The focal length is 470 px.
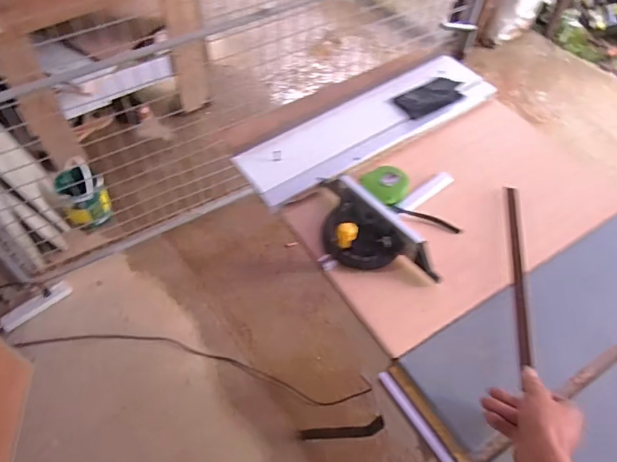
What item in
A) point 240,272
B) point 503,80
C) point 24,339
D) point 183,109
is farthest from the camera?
point 503,80

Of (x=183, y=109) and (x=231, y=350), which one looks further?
(x=183, y=109)

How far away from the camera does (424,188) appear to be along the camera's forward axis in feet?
3.02

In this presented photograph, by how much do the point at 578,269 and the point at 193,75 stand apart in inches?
68.63

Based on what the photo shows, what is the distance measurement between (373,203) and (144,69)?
1515mm

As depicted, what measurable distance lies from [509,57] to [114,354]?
2.32 meters

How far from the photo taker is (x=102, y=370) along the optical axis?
1429mm

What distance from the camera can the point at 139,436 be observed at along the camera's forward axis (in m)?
1.37

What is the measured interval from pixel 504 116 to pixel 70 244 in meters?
1.50

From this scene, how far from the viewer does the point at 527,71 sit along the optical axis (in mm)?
2451

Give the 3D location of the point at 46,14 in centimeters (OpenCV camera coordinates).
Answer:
(-77.9, -64.5, 132.3)

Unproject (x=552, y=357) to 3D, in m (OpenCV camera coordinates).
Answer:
(0.351, 0.183, 0.706)

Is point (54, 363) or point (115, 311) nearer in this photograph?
point (54, 363)

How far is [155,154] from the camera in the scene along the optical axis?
145.6cm

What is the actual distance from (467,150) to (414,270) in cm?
36.9

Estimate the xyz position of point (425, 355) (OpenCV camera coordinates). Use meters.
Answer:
(0.173, 0.187, 0.719)

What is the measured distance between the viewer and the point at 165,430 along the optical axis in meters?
1.40

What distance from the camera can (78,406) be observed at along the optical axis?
136.1 centimetres

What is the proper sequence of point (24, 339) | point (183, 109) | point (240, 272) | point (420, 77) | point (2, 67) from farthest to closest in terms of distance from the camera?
point (183, 109), point (240, 272), point (24, 339), point (2, 67), point (420, 77)

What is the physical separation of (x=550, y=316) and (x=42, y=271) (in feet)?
4.63

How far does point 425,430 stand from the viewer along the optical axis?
2.210ft

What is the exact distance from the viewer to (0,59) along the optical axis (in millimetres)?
1307

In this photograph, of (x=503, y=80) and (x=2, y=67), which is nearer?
(x=2, y=67)
